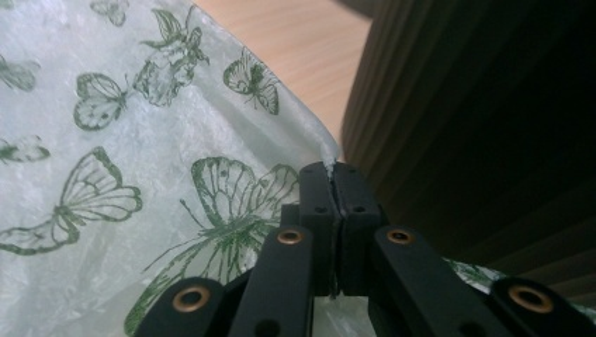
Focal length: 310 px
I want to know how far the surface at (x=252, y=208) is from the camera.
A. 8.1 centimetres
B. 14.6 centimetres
B
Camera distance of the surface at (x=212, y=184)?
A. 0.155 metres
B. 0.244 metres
A
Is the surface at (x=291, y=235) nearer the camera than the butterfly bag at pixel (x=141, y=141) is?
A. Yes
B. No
A
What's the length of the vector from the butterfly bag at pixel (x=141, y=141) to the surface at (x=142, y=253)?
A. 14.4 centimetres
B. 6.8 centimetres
B
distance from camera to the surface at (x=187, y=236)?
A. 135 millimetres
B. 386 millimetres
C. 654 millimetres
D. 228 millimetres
A
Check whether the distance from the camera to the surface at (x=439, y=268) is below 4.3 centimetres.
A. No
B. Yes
A
